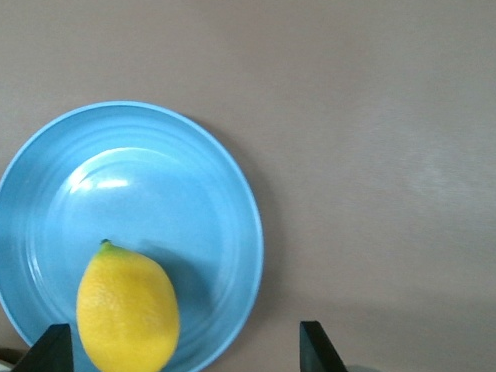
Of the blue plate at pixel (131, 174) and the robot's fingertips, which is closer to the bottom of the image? the robot's fingertips
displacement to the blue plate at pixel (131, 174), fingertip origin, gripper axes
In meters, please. 0.046 m left, 0.055 m up and 0.124 m forward
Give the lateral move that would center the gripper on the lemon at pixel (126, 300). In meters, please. 0.037 m left
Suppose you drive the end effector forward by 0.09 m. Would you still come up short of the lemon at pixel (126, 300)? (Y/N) N
